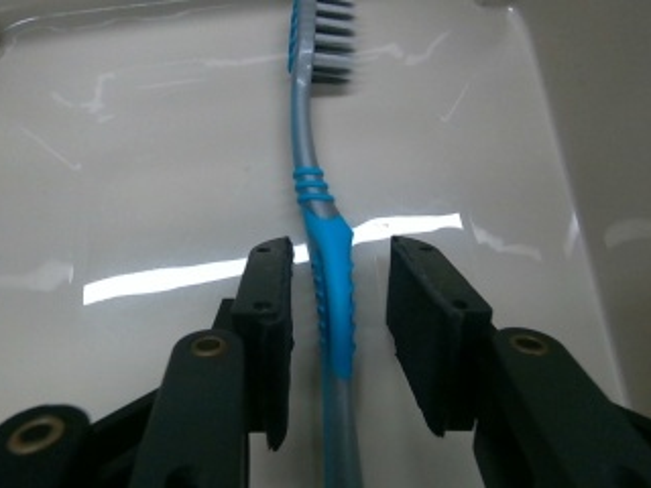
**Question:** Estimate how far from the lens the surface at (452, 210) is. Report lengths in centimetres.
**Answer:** 12.0

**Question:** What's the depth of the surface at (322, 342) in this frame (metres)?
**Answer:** 0.090

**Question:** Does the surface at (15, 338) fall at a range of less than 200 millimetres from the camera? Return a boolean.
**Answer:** True

